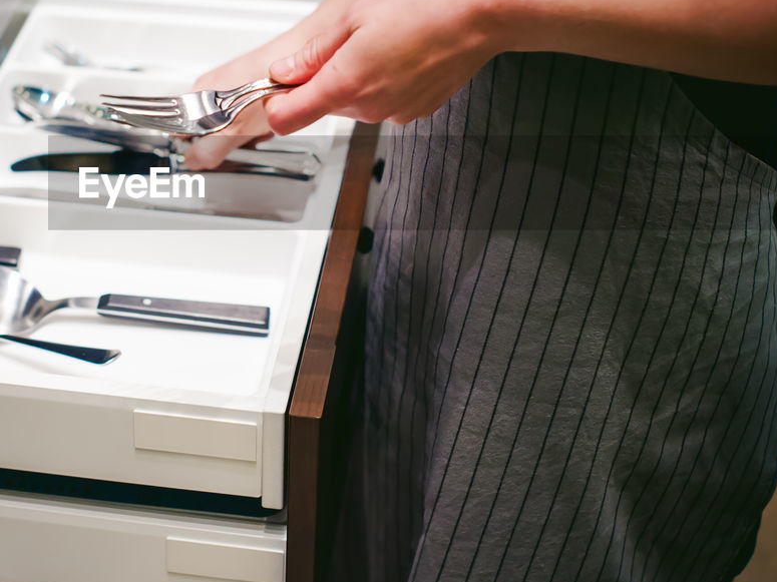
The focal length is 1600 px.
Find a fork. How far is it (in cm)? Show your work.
Position in the image: (190, 107)
Endpoints: (113, 114), (296, 86)
Size in the image = √((296 - 113)² + (114 - 86)²) = 185 px
Actual size ≈ 11.8 cm
Distance from the camera = focal length · actual size / size in the image = 1600 · 11.8 / 185 = 102.1 cm
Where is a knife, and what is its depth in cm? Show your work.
Position in the image: (174, 160)
Endpoints: (10, 166), (318, 163)
Size in the image = √((318 - 10)² + (166 - 163)²) = 308 px
Actual size ≈ 22.9 cm
Distance from the camera = focal length · actual size / size in the image = 1600 · 22.9 / 308 = 119.0 cm
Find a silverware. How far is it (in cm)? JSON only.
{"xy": [30, 307], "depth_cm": 112.1}
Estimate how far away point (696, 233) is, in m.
0.968
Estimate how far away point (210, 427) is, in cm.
99.7
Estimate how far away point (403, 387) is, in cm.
111.1
